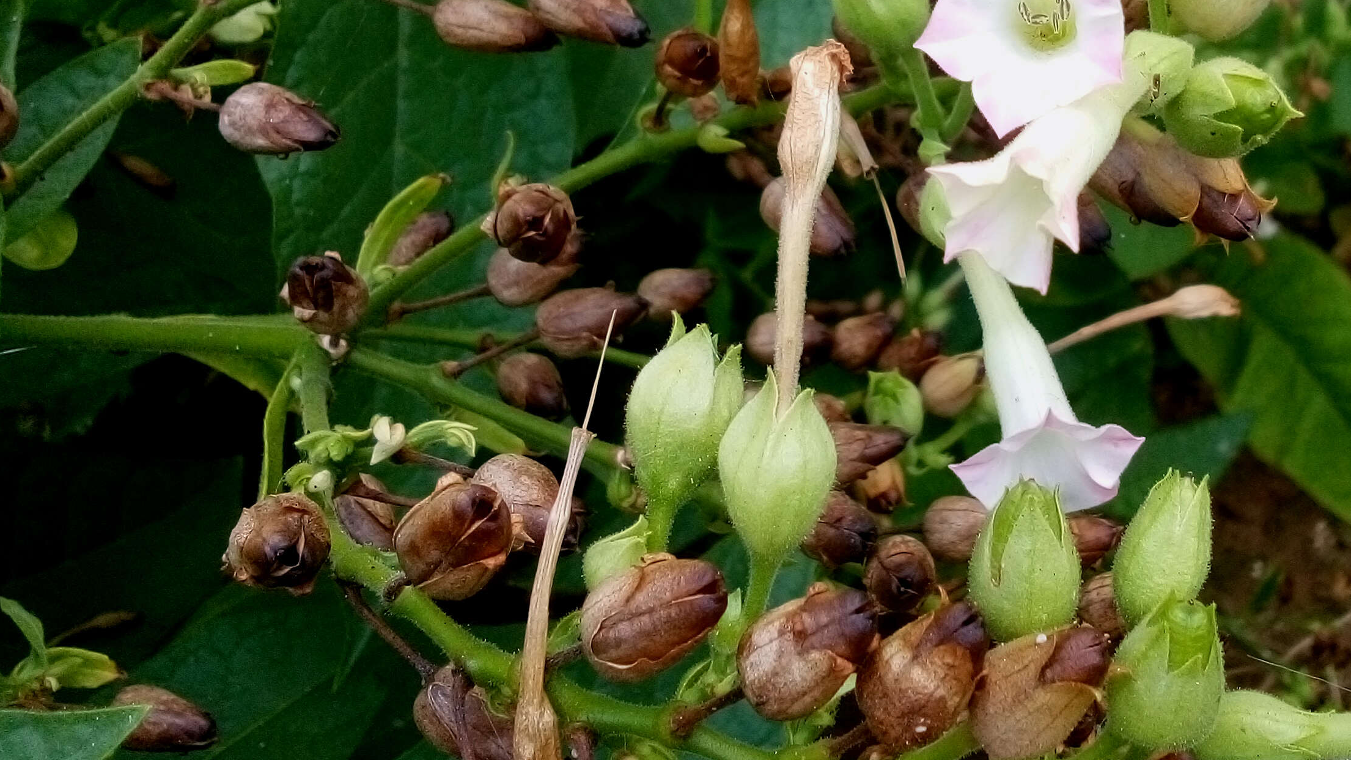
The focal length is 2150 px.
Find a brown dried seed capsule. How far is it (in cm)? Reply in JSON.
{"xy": [922, 678], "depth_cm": 24.9}
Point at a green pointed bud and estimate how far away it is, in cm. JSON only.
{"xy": [680, 420], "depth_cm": 27.2}
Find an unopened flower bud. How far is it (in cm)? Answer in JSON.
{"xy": [1026, 564], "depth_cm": 25.7}
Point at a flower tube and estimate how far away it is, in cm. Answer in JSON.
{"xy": [1034, 411], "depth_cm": 30.0}
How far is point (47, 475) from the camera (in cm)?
39.3
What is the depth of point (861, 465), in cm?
30.6
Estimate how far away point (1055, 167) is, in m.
0.267
